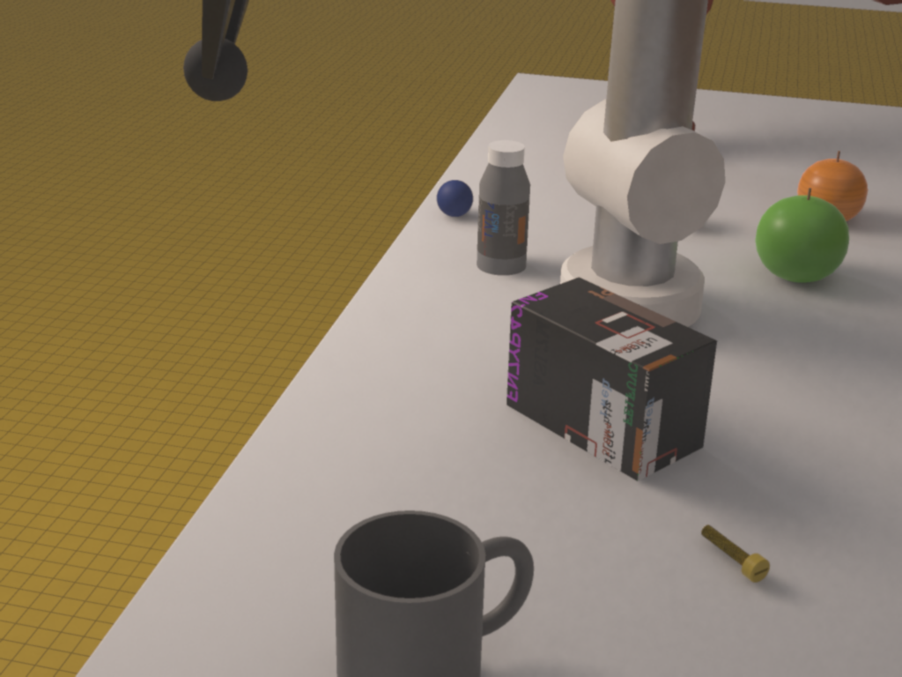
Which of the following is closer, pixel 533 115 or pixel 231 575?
pixel 231 575

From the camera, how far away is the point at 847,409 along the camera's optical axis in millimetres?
911

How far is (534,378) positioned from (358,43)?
147.64 inches

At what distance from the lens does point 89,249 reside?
9.366 feet

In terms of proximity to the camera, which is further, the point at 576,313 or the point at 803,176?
the point at 803,176

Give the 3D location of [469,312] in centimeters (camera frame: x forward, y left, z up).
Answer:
(103.5, -1.5, 2.1)

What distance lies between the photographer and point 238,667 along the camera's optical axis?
2.176 ft

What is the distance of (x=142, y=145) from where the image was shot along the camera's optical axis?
346.8 centimetres

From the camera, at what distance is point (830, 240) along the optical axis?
1.06m

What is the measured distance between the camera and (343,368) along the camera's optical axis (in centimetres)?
94.8

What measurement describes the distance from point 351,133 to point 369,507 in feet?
9.50

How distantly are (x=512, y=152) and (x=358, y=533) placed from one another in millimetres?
496

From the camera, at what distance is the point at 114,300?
8.627ft

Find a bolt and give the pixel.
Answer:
(749,563)

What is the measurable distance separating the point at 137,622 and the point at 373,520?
152 mm

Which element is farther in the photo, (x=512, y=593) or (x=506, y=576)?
(x=506, y=576)

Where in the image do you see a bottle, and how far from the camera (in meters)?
(503, 211), 1.073 meters

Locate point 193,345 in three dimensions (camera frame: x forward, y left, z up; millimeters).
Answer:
(2461, 489, -14)

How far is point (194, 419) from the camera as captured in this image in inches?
87.54
